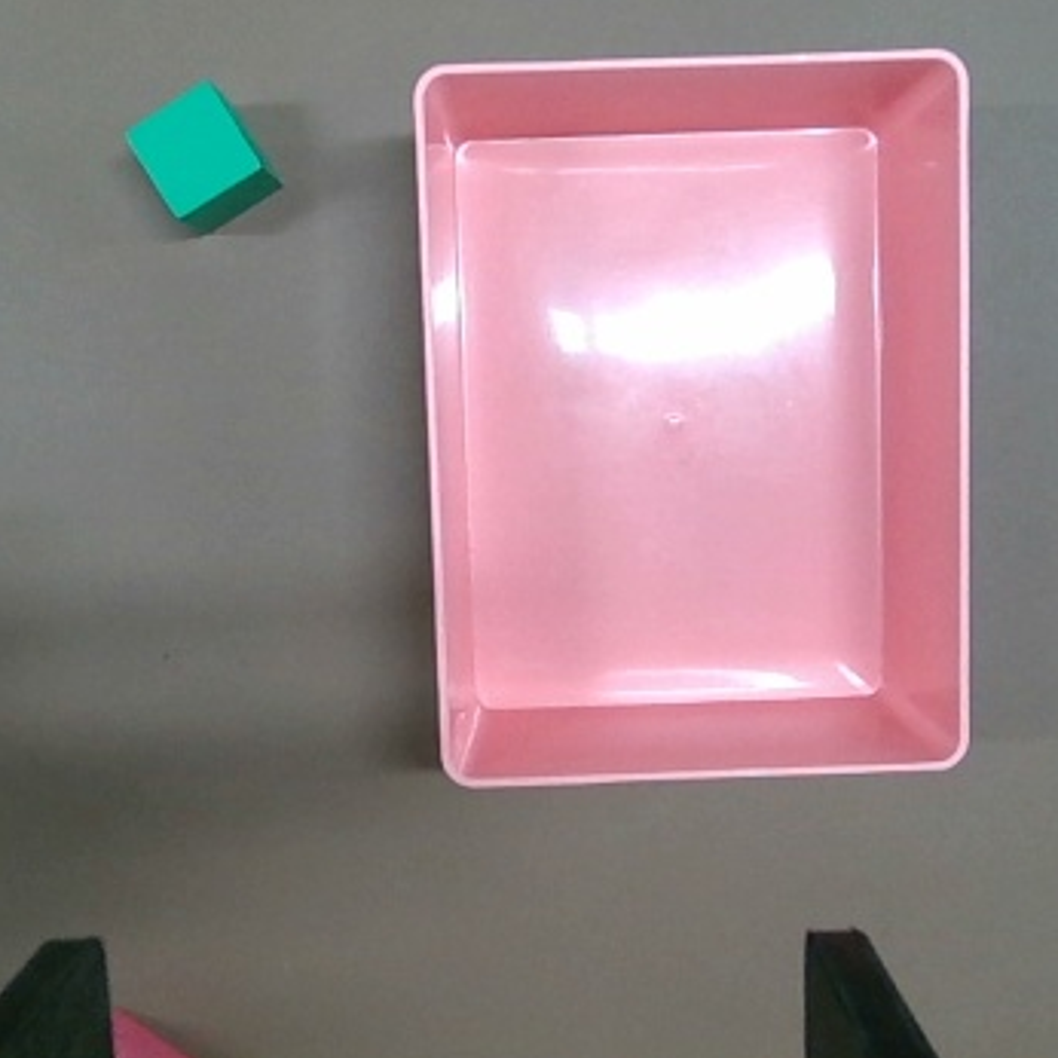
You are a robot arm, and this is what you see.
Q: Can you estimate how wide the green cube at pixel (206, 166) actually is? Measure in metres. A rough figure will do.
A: That'd be about 0.05 metres.
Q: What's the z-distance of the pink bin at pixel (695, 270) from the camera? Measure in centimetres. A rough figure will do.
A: Somewhere near 61 centimetres.
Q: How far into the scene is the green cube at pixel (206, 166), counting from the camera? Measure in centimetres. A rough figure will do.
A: About 56 centimetres.
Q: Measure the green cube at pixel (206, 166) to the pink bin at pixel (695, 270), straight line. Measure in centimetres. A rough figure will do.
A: I get 25 centimetres.
